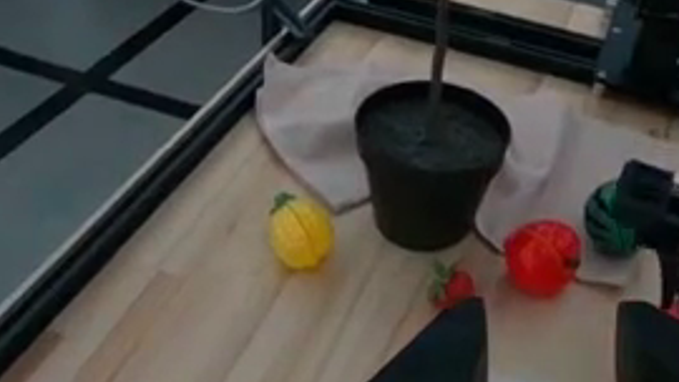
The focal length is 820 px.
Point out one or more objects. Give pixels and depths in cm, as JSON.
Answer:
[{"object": "red fruit", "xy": [541, 257], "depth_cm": 59.6}]

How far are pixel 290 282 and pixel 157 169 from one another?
162 mm

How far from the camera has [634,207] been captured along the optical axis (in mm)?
481

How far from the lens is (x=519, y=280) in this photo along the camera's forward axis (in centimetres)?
60.7

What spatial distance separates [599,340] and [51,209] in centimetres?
156.7

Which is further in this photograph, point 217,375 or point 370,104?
point 370,104

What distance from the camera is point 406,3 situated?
94.6 centimetres

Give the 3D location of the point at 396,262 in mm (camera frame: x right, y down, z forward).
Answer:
(46, 57, 648)

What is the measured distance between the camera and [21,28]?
2515 millimetres

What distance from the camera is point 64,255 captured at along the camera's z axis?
0.63 meters

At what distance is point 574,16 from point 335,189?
431mm

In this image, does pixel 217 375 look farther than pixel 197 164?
No

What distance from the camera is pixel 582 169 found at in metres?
0.73

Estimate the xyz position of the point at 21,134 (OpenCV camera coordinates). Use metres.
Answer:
(-0.756, -0.136, 2.134)

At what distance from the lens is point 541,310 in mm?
612

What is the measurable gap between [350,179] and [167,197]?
0.496 feet

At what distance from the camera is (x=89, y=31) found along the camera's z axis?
2519 mm

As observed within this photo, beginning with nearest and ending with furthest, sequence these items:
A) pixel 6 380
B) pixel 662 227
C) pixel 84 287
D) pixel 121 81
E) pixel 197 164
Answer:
pixel 662 227, pixel 6 380, pixel 84 287, pixel 197 164, pixel 121 81
